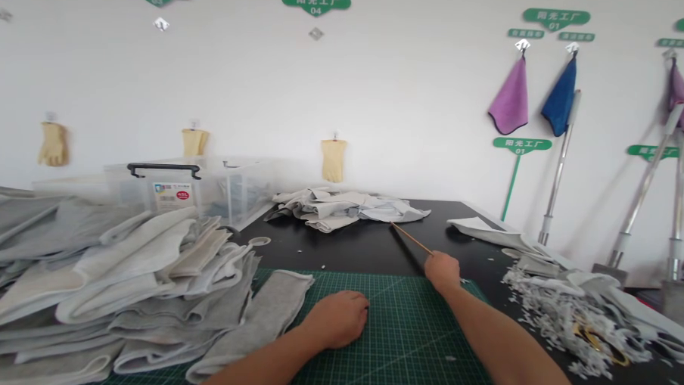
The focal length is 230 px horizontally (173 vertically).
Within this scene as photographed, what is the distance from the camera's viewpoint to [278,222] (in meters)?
1.041

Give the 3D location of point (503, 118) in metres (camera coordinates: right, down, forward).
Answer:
(0.846, -0.516, 1.096)

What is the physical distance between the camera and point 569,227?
1.401 meters

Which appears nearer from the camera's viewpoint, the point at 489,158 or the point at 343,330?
the point at 343,330

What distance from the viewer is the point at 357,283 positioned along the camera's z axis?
1.806 feet

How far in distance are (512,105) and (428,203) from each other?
79.1cm

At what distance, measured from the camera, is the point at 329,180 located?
1.349 metres

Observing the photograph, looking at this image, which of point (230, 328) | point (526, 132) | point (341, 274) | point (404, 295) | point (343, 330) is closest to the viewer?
point (343, 330)

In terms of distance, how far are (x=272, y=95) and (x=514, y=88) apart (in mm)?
1233

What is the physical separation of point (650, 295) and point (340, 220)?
2551mm

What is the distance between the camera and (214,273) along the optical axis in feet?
1.479

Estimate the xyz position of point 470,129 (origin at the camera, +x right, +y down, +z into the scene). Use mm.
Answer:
(698, -454, 1162)

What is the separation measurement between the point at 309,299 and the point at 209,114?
1312 mm

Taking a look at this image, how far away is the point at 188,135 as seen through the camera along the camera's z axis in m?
1.374

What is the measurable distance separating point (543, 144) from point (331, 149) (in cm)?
118.8

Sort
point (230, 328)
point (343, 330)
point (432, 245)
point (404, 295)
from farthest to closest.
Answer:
1. point (432, 245)
2. point (404, 295)
3. point (230, 328)
4. point (343, 330)

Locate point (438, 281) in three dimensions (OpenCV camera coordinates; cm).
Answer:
(19.3, 23.1, 47.0)

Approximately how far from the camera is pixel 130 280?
15.04 inches

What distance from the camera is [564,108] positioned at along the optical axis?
1054 mm

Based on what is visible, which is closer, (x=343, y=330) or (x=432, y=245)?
(x=343, y=330)

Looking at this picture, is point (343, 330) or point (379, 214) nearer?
point (343, 330)

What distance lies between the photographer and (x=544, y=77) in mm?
993

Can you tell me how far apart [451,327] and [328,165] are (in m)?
1.058
